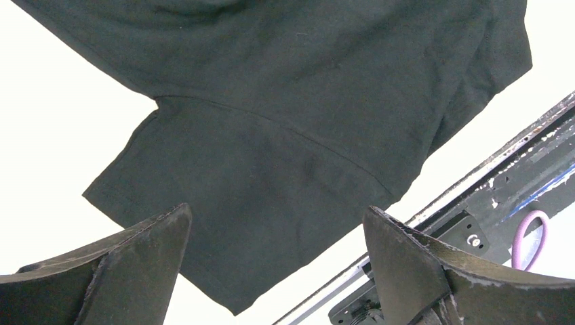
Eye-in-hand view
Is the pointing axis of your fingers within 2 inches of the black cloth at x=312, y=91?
Yes.

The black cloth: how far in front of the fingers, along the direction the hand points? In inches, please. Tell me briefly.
4.6 inches along the approach axis.

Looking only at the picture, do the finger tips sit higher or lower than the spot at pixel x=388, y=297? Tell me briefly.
The finger tips are higher in the picture.

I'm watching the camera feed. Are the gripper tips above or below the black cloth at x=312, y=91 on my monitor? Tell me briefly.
In the image, the gripper tips are below the black cloth at x=312, y=91.

